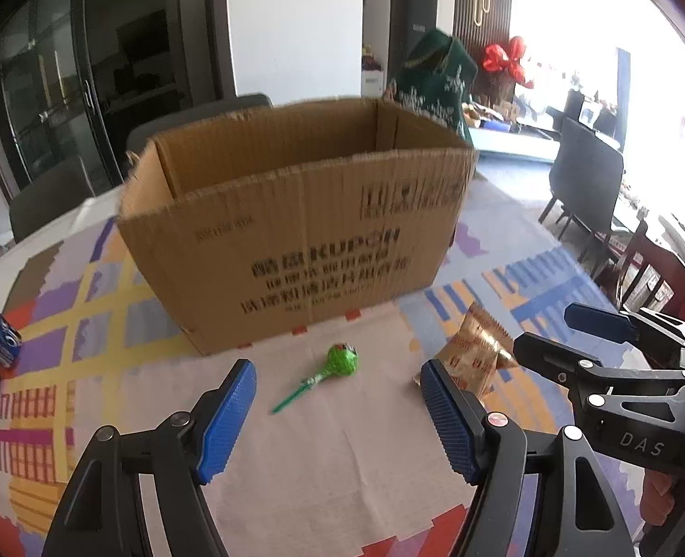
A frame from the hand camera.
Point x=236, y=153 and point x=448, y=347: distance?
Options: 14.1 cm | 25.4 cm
25.4 cm
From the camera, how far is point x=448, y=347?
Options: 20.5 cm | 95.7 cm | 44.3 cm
20.5 cm
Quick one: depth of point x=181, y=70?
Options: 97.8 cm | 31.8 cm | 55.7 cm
97.8 cm
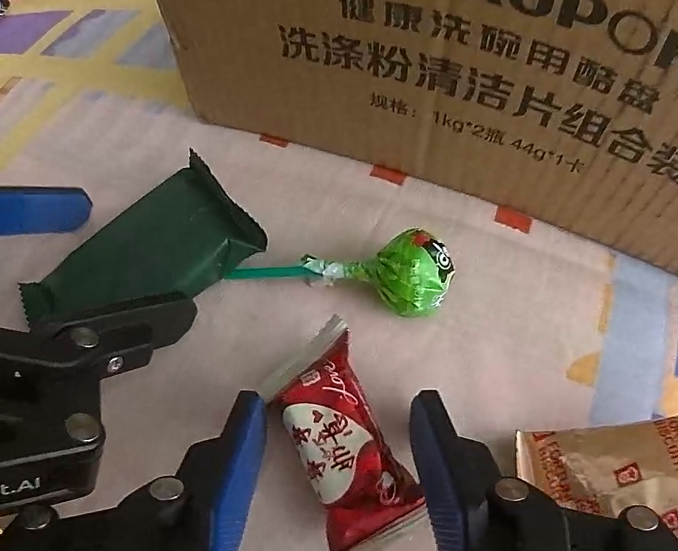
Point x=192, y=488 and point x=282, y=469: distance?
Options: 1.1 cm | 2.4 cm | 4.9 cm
4.9 cm
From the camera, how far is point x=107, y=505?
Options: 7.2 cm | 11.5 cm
11.5 cm
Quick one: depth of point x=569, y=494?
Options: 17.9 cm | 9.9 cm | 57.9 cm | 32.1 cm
9.9 cm
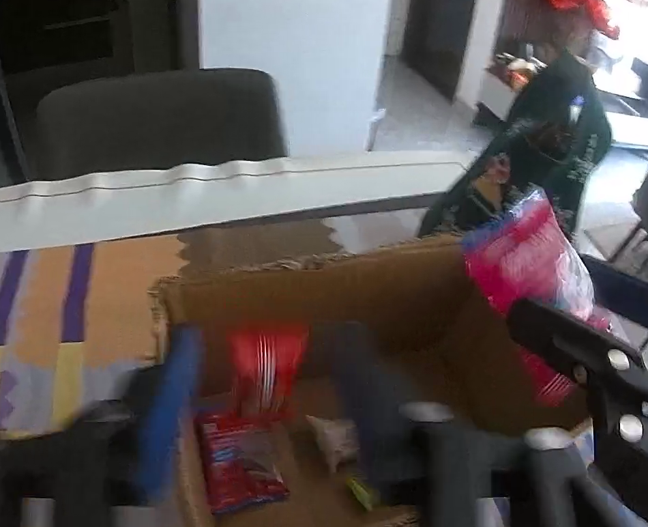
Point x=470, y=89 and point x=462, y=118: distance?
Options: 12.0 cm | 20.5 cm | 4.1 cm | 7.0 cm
20.5 cm
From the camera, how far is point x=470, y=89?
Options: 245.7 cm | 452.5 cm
245.7 cm
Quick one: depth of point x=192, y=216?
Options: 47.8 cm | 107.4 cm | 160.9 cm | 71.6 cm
47.8 cm
